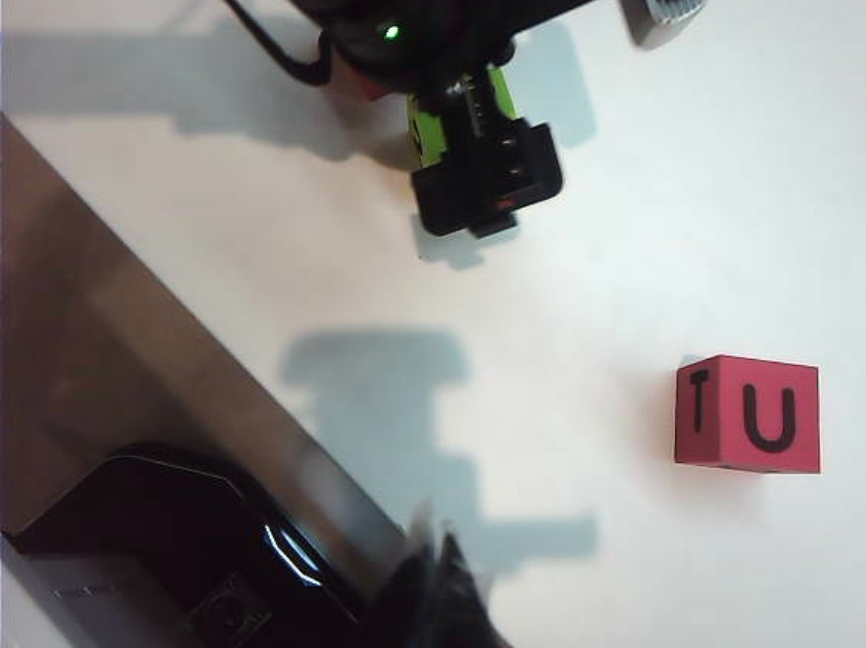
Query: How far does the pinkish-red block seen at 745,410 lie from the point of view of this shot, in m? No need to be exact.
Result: 0.33 meters.
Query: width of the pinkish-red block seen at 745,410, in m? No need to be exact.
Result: 0.07 meters.
